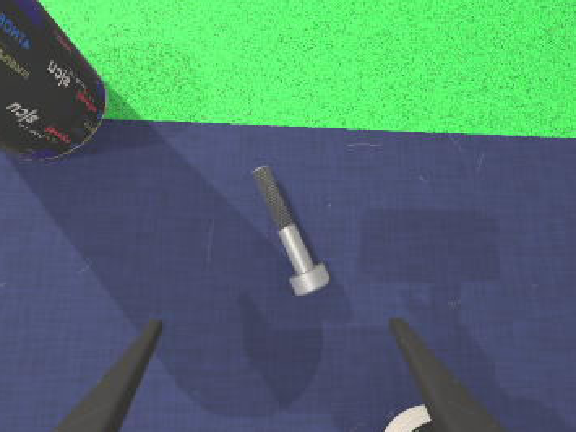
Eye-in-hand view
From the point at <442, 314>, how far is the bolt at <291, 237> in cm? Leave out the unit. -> 9.4
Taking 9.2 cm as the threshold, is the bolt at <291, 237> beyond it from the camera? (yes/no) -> Yes.
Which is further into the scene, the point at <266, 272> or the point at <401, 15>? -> point at <401, 15>
